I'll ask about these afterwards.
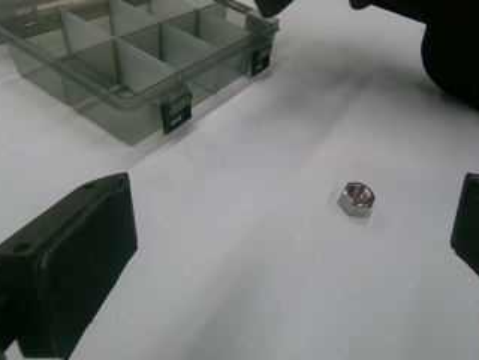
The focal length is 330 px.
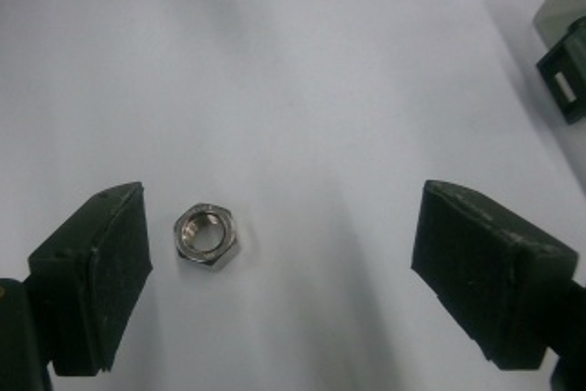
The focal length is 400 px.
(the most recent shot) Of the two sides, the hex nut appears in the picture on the left.
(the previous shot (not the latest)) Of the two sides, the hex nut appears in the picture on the right.
